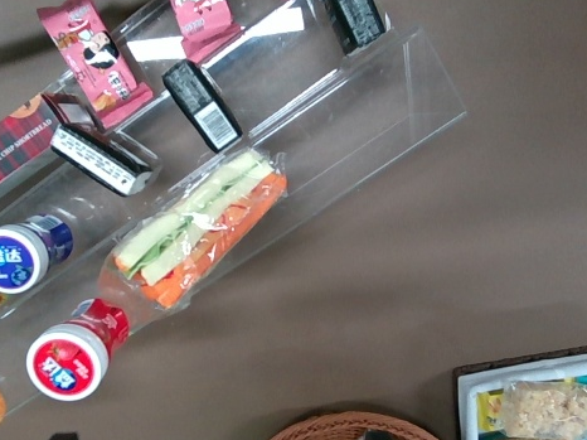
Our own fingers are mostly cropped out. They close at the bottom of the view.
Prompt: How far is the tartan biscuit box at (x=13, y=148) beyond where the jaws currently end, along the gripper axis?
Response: Roughly 0.285 m

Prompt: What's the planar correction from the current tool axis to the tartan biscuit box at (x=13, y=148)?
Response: Left 0.206 m and up 0.124 m

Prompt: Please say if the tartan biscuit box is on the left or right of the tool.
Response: Left

